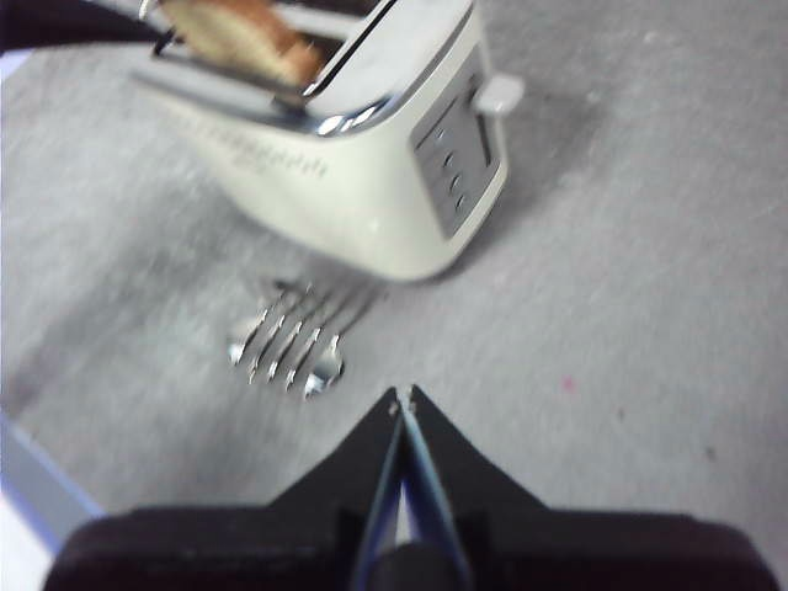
Operator: Side offset from my fingertips to the bread? Give it in millimetres.
Robot: left 97
Operator: How far must the jaws travel forward to reach the level of the bread? Give it in millimetres. Digits only.
Robot: 256
